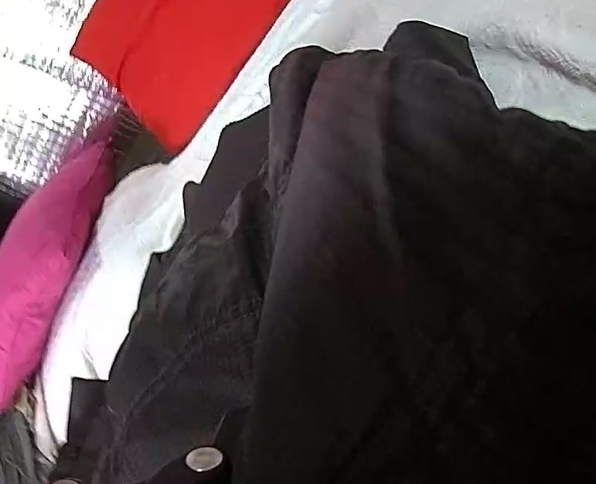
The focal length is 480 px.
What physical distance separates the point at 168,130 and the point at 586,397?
27.57 inches

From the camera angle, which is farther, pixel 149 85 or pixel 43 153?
pixel 43 153

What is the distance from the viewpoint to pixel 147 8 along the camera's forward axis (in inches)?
26.68

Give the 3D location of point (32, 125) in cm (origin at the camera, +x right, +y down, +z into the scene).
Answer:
(-57.4, -24.3, 87.9)

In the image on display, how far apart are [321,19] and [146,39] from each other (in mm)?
415

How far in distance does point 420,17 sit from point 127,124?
80.6cm

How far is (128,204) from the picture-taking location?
617 mm

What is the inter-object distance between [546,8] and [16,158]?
1.050 meters

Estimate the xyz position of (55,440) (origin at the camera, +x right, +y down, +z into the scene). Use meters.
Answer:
(-0.422, 0.332, 0.683)

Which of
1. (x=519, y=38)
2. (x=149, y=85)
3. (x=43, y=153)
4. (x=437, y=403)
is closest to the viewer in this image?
(x=437, y=403)

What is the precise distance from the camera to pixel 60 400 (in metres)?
0.652

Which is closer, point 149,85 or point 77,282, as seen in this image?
point 77,282

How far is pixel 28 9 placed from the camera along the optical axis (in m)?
0.728

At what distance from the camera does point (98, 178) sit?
725 mm

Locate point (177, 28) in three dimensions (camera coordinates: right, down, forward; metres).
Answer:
(-0.190, -0.321, 0.653)

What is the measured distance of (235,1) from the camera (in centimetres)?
60.3

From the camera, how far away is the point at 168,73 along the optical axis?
674 millimetres

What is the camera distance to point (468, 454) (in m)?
0.071

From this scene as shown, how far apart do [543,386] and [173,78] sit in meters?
0.695

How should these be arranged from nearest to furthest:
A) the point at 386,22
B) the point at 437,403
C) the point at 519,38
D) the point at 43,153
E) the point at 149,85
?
1. the point at 437,403
2. the point at 519,38
3. the point at 386,22
4. the point at 149,85
5. the point at 43,153

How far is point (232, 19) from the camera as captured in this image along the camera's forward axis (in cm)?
60.9

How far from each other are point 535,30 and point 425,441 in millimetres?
181

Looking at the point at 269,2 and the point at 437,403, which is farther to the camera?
the point at 269,2
